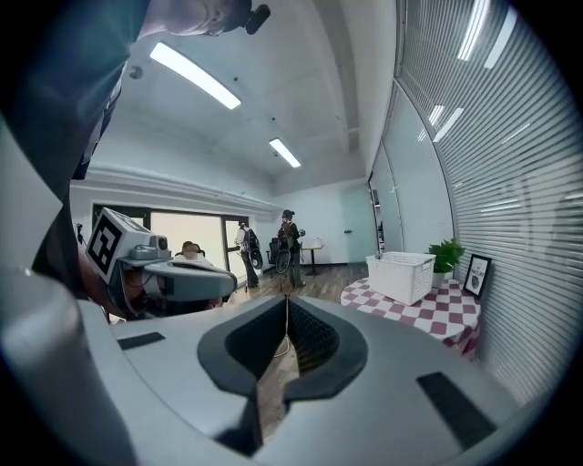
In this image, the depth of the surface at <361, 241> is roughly 362 cm.
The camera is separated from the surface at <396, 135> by 114 cm.
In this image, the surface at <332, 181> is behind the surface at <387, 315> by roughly 342 cm.
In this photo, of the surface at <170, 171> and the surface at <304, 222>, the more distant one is the surface at <304, 222>.
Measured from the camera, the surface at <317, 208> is 412 cm away.
